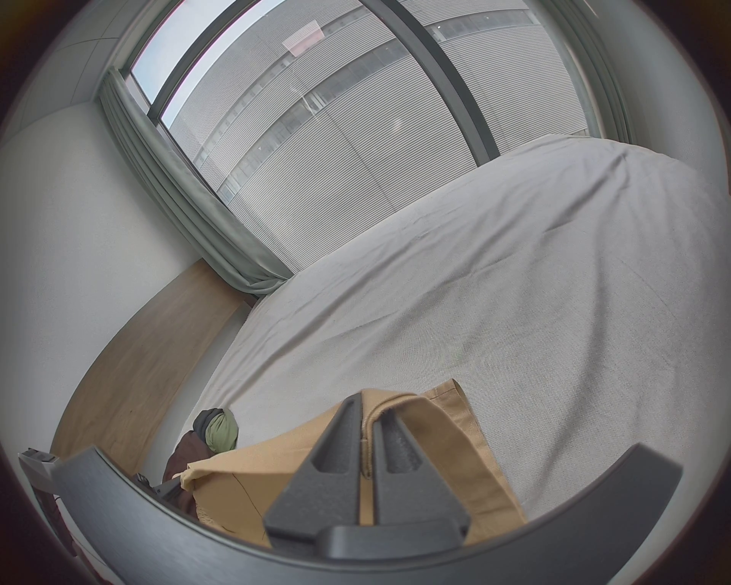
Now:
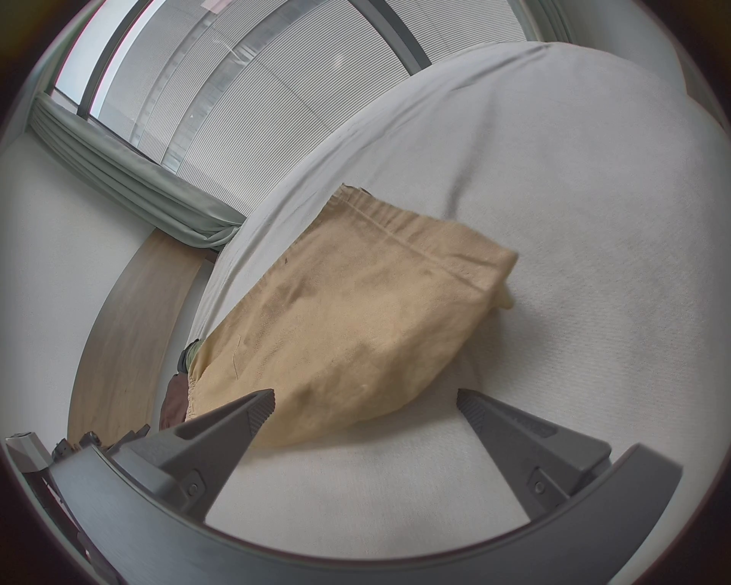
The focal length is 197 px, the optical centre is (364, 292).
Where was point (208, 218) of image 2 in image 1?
[255, 265]
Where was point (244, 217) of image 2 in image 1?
[291, 273]
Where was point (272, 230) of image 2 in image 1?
[325, 332]
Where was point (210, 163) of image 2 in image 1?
[268, 212]
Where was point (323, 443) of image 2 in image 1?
out of view
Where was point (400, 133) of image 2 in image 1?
[494, 285]
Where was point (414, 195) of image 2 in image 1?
[514, 425]
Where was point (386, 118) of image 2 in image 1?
[467, 235]
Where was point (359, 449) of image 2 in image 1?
out of view
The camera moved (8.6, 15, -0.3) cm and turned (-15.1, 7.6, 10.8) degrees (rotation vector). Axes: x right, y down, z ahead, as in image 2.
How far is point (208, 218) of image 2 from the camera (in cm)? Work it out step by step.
Match in image 1: (255, 265)
Lens distortion: too large to triangulate
Estimated depth ≈ 94.3 cm
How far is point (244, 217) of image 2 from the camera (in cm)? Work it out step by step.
Match in image 1: (291, 273)
Lens distortion: too large to triangulate
Estimated depth ≈ 110.3 cm
